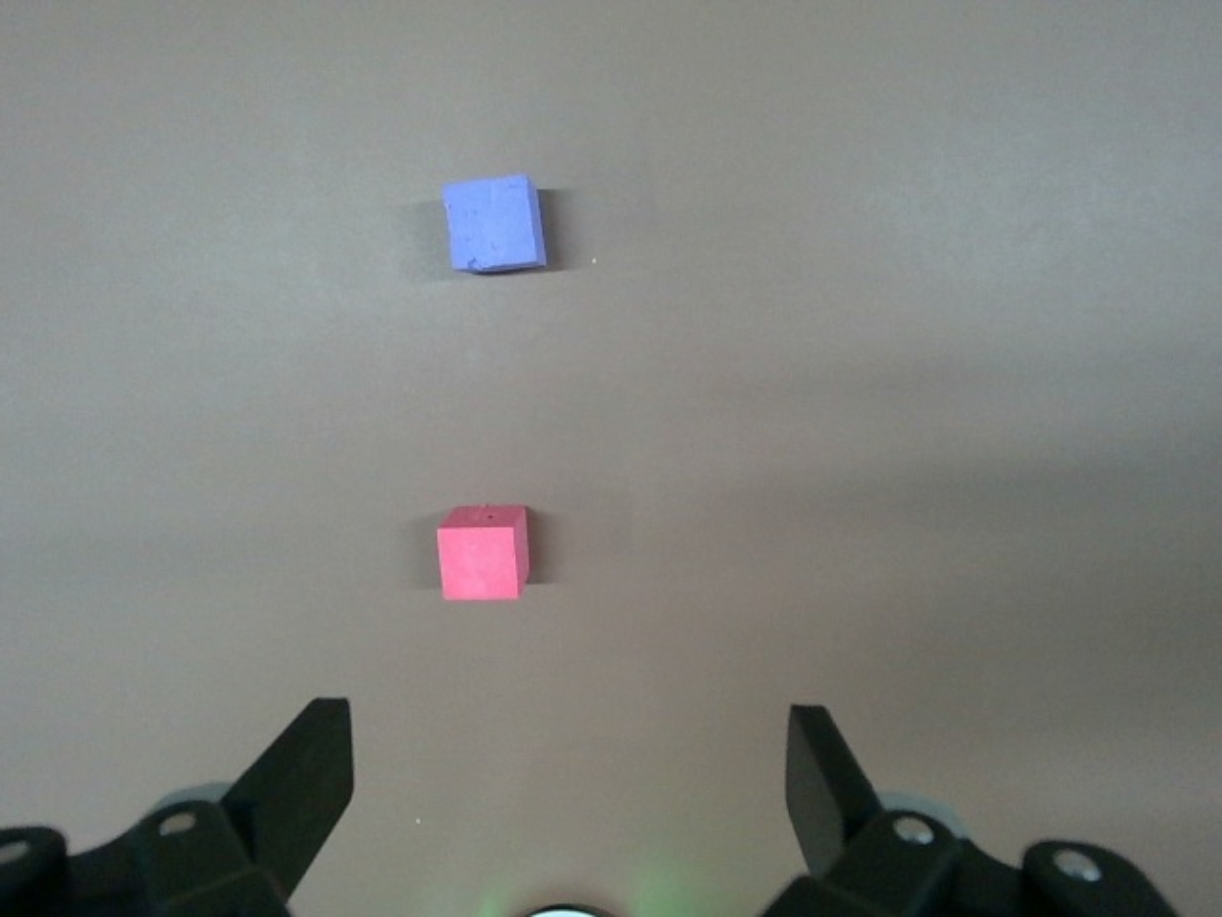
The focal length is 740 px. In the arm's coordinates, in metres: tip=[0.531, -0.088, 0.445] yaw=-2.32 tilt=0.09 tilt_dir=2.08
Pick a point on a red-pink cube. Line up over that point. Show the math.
Red-pink cube: at (480, 553)
Going straight down, the gripper lands at: (619, 448)
Offset right in the image ≈ -0.107 m
Offset up in the image ≈ -0.072 m
Image right, in the arm's axes = (cos(yaw), sin(yaw)) = (cos(-2.32), sin(-2.32)) = (-0.681, -0.732)
Image up, in the arm's axes = (-sin(yaw), cos(yaw)) = (0.732, -0.681)
Move = offset right * image right + offset up * image up = -0.107 * (-0.681, -0.732) + (-0.072) * (0.732, -0.681) = (0.020, 0.127) m
New position = tip + move = (0.531, -0.088) + (0.020, 0.127) = (0.551, 0.039) m
Distance to move = sqrt(0.020^2 + 0.127^2) = 0.129 m
Already lined up (within 0.02 m)? 0.129 >= 0.02, so no
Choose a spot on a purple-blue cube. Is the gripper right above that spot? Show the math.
Purple-blue cube: at (497, 224)
Going straight down, the gripper lands at: (619, 448)
Offset right in the image ≈ -0.081 m
Offset up in the image ≈ 0.169 m
Image right, in the arm's axes = (cos(yaw), sin(yaw)) = (cos(-2.32), sin(-2.32)) = (-0.681, -0.732)
Image up, in the arm's axes = (-sin(yaw), cos(yaw)) = (0.732, -0.681)
Move = offset right * image right + offset up * image up = -0.081 * (-0.681, -0.732) + 0.169 * (0.732, -0.681) = (0.179, -0.056) m
New position = tip + move = (0.531, -0.088) + (0.179, -0.056) = (0.710, -0.144) m
Distance to move = sqrt(0.179^2 + (-0.056)^2) = 0.188 m
Lined up (within 0.02 m)? 0.188 >= 0.02, so no
